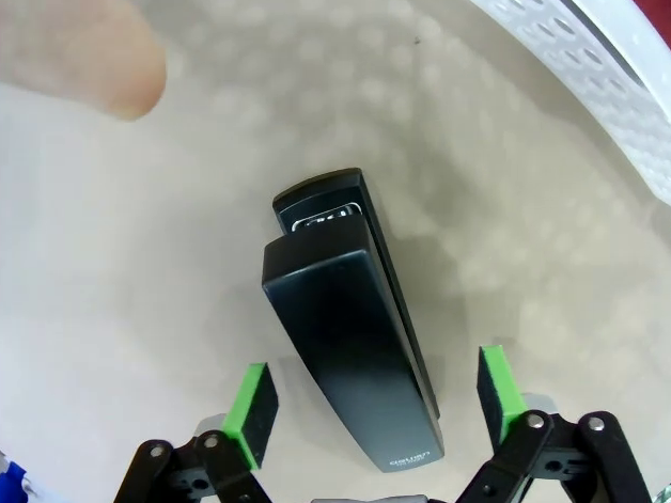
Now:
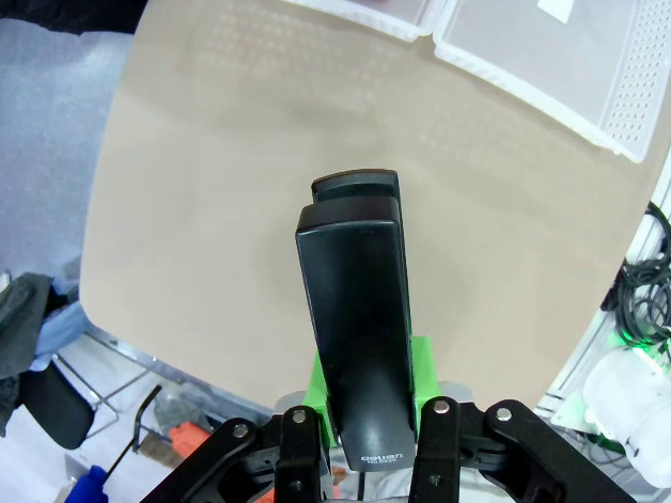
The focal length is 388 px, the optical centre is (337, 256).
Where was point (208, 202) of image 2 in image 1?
[162, 396]
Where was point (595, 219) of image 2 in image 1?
out of view
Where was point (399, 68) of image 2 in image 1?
[618, 239]
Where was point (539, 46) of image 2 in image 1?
out of view
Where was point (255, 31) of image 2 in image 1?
[338, 35]
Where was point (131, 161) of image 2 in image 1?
[11, 273]
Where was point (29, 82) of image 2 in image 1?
out of view
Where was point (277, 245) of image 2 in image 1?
[287, 478]
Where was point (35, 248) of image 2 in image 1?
out of view
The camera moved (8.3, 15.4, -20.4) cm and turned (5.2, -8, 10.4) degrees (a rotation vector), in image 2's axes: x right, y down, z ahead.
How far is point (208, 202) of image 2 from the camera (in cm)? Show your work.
Same point in image 1: (162, 396)
Lens distortion: too large to triangulate
Depth by eye: about 37.8 cm
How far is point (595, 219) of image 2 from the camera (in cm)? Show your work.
Same point in image 1: out of view, so can't triangulate
Depth by eye: about 34.8 cm
